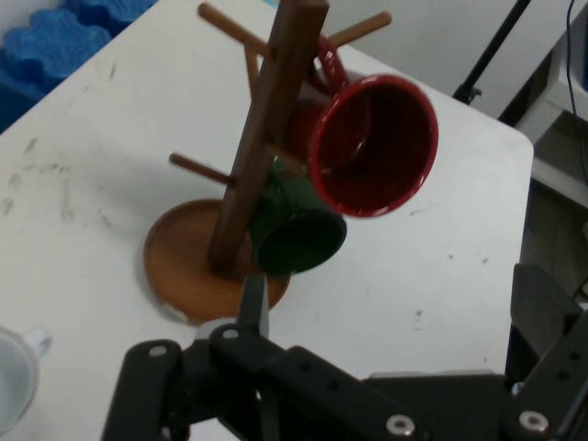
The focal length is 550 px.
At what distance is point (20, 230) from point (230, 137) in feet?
0.835

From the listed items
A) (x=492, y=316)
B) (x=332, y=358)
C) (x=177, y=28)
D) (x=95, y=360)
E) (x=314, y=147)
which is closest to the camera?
(x=314, y=147)

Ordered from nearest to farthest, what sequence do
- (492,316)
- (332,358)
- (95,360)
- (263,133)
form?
1. (263,133)
2. (95,360)
3. (332,358)
4. (492,316)

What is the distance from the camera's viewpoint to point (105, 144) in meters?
0.601

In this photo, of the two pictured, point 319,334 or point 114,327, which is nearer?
point 114,327

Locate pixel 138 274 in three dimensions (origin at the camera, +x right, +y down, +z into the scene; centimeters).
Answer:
(-14.7, 5.1, 52.5)

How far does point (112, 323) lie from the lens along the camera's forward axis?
0.490 m

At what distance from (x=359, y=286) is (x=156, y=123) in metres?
0.296

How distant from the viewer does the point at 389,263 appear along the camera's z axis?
0.627 m

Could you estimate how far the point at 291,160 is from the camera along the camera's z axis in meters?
0.375

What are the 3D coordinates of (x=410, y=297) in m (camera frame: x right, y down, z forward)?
(0.126, 0.085, 0.607)

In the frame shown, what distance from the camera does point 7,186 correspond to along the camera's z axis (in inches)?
21.13

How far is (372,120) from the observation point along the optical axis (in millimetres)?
451

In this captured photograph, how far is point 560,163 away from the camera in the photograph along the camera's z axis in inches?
53.34

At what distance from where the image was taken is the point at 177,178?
1.985 feet

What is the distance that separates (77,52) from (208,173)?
0.400 m

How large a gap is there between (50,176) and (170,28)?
0.301 metres

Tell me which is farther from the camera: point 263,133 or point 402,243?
point 402,243

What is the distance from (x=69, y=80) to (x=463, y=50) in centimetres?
88.7

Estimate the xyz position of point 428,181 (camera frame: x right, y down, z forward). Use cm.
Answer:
(17.5, -5.0, 72.8)

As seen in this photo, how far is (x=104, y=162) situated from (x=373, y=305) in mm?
321

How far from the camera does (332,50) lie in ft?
1.194
